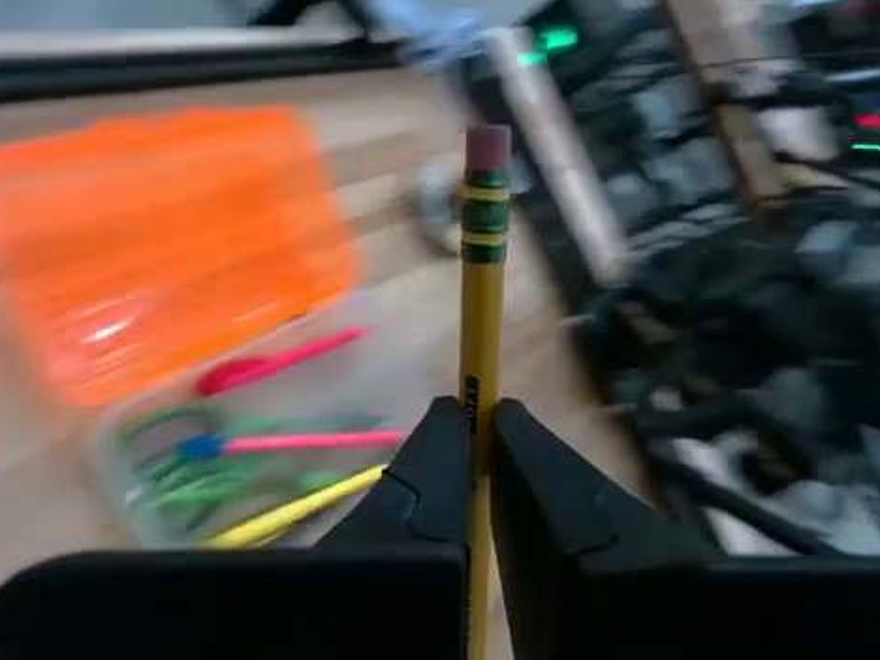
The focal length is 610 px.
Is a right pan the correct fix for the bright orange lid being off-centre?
no
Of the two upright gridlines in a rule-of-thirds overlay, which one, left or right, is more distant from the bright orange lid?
right
